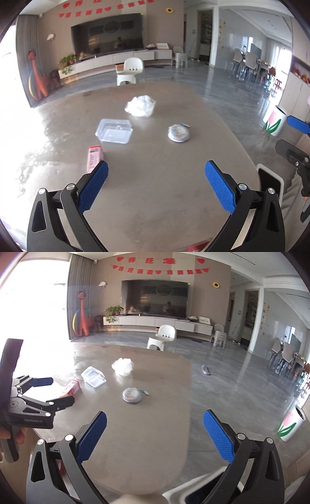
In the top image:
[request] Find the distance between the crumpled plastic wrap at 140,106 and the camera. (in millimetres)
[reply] Its depth is about 345 millimetres.
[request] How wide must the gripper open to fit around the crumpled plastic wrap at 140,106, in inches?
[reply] Roughly 3 inches.
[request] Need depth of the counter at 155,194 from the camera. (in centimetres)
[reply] That's 20 centimetres.
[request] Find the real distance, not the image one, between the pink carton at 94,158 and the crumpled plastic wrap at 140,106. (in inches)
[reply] Looks like 8 inches.
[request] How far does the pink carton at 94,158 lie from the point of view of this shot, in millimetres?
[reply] 219 millimetres.
